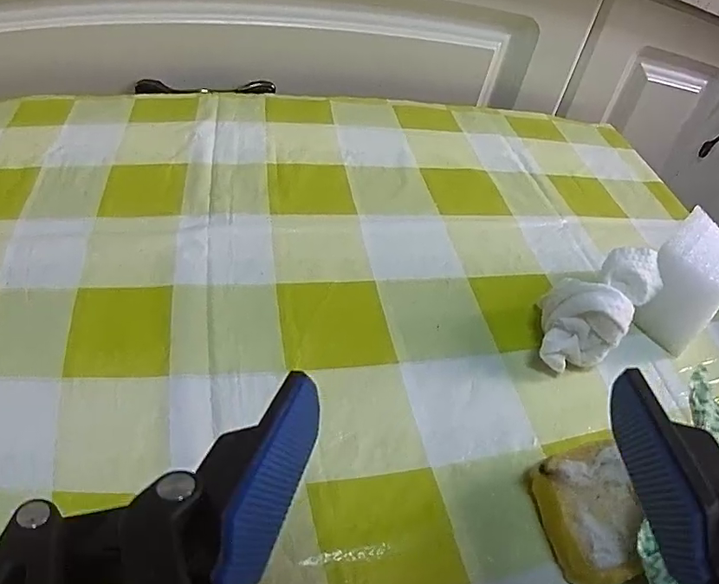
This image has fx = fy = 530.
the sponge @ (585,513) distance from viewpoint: 190 mm
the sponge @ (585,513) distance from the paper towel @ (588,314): 106 mm
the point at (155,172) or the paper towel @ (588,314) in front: the paper towel @ (588,314)
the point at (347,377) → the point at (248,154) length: 192 mm
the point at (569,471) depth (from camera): 201 mm
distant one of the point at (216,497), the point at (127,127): the point at (127,127)
